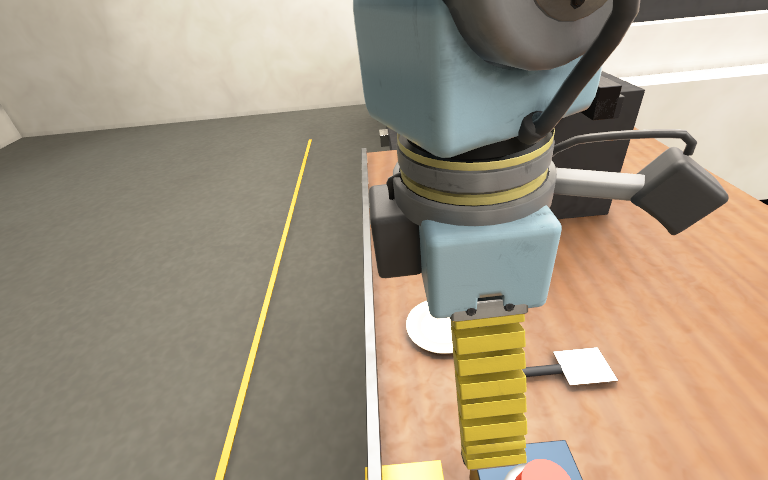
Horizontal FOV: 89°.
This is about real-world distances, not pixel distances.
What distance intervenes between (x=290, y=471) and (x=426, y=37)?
5.200 ft

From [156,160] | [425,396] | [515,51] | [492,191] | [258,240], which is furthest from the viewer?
[156,160]

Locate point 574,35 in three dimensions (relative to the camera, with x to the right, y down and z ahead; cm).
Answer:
(5.3, -5.7, 10.8)

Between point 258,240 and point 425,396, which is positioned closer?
point 425,396

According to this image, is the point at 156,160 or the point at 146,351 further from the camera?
the point at 156,160

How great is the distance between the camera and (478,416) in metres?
0.18

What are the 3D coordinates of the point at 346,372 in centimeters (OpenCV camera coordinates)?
(-16.4, 57.8, 169.8)

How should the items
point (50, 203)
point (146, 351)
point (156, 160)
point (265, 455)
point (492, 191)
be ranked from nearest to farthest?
point (492, 191)
point (265, 455)
point (146, 351)
point (50, 203)
point (156, 160)

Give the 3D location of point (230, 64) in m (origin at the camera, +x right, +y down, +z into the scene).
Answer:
(-1.796, -2.053, 4.555)

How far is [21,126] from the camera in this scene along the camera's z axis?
4832mm

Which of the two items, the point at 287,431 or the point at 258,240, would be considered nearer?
the point at 287,431

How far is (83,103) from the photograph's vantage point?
15.471ft

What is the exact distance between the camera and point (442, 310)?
0.17 m

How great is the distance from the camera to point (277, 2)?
4.23 metres

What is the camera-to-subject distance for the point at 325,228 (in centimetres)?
264.5

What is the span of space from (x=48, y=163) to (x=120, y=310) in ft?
10.10

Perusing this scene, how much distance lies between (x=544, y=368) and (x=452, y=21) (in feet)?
2.18

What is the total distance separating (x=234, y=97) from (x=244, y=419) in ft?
13.93

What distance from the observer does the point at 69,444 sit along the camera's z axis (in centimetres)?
153.0

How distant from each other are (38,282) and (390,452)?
9.258 feet

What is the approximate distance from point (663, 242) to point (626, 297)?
0.789 ft

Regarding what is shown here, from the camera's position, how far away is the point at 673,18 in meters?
1.78

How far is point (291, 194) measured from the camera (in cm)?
308.5
